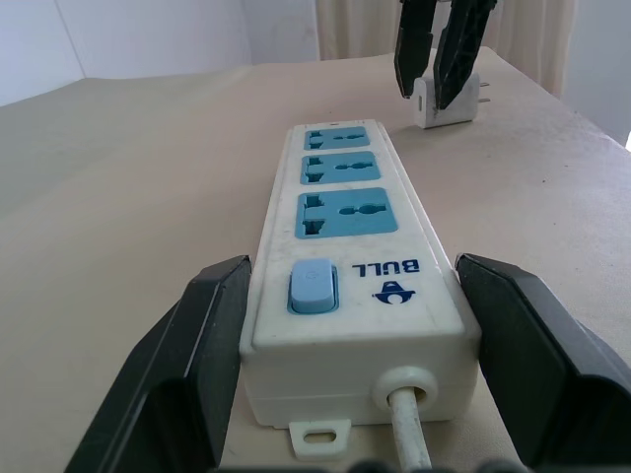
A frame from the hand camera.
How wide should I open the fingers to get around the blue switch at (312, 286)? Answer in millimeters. 11 mm
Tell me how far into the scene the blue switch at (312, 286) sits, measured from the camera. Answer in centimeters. 9.8 cm
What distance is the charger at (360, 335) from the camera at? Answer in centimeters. 8.7 cm
